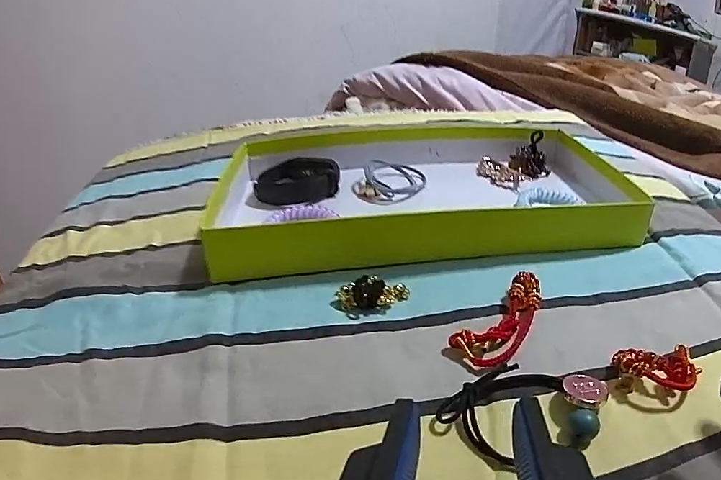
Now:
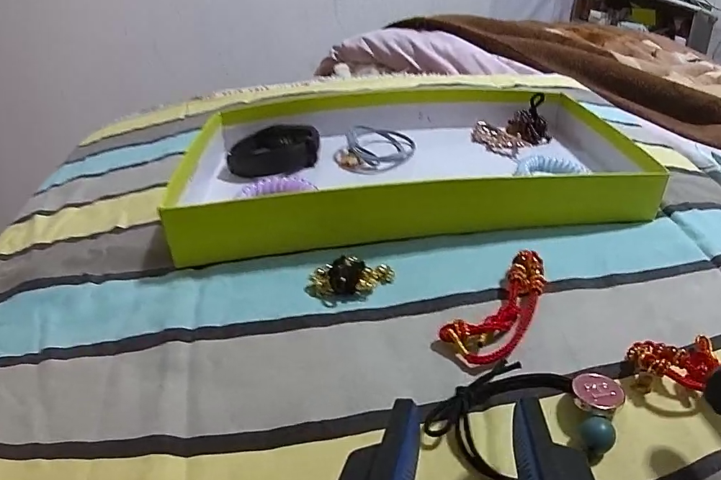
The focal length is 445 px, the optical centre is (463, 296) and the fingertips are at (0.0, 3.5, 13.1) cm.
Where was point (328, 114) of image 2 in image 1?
[345, 147]
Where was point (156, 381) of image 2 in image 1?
[198, 379]
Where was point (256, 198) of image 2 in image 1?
[286, 224]
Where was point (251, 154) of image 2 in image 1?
[276, 183]
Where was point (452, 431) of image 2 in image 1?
[460, 420]
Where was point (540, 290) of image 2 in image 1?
[536, 306]
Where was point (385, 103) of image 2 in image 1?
[397, 138]
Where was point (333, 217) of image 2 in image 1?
[354, 242]
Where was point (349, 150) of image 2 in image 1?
[366, 182]
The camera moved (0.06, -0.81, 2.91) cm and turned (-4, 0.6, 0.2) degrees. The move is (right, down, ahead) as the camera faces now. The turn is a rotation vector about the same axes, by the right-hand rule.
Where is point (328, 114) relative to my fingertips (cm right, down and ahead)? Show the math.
In image 1: (345, 147)
Lens distortion: too large to triangulate
Estimated depth ≈ 29.9 cm
Right of the camera ≈ -10.0 cm
Down from the camera ≈ -13.6 cm
Offset = (right, down, depth) - fingertips = (-10.0, -13.6, 29.9) - (0.0, 3.5, 13.1) = (-10.0, -17.1, 16.8) cm
Between the fingers? no
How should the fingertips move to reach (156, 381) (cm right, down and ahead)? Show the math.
In image 1: (198, 379)
Lens distortion: too large to triangulate
Estimated depth ≈ 14.1 cm
Right of the camera ≈ -12.0 cm
Down from the camera ≈ 3.3 cm
Offset = (right, down, depth) - fingertips = (-12.0, 3.3, 14.1) - (0.0, 3.5, 13.1) = (-12.0, -0.2, 1.0) cm
Between the fingers? no
